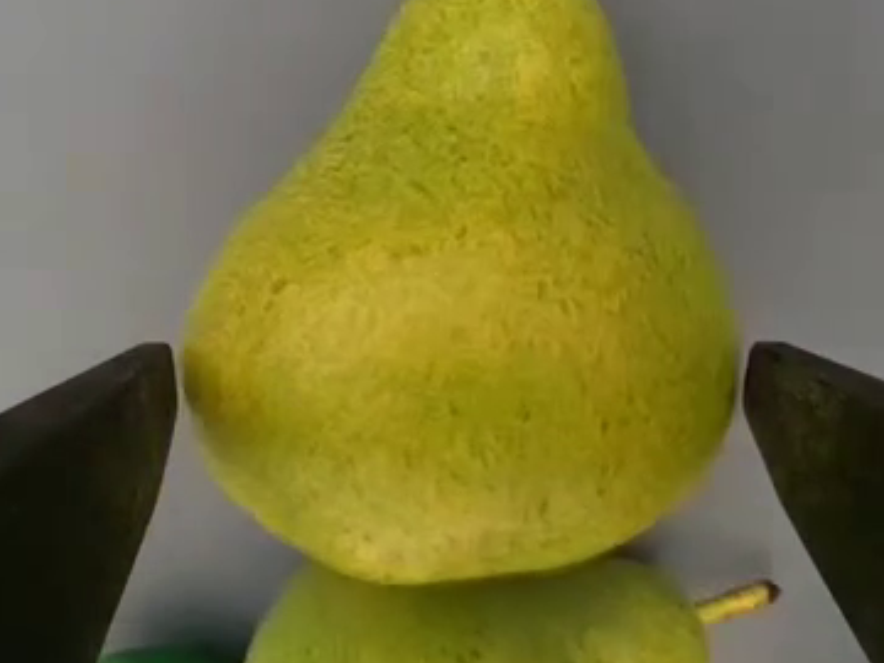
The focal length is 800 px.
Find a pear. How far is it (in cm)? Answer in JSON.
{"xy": [460, 349], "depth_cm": 9.4}
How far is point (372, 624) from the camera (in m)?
0.14
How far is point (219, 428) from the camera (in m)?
0.10
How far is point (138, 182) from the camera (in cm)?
15.7
